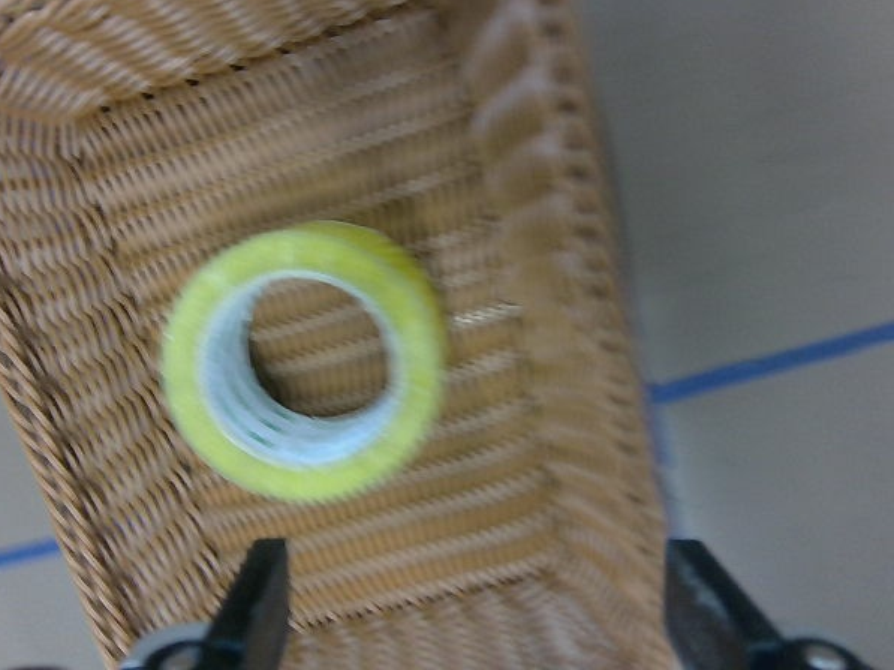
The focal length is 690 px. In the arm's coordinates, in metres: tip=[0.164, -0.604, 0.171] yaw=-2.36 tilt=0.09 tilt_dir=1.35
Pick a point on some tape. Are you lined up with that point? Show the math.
Tape: pixel (270, 448)
Spot straight below the gripper: (475, 381)
Error right in the image ~ -0.084 m
Error up in the image ~ -0.017 m
Image right, in the arm's axes = (cos(yaw), sin(yaw)) = (cos(-2.36), sin(-2.36)) = (-0.710, -0.704)
Image up, in the arm's axes = (-sin(yaw), cos(yaw)) = (0.704, -0.710)
Move = error right * image right + error up * image up = -0.084 * (-0.710, -0.704) + (-0.017) * (0.704, -0.710) = (0.048, 0.071) m
Goal = tip + move = (0.164, -0.604) + (0.048, 0.071) = (0.212, -0.533) m
Distance to move = sqrt(0.048**2 + 0.071**2) = 0.086 m
Lined up (within 0.02 m)? 0.086 >= 0.02, so no
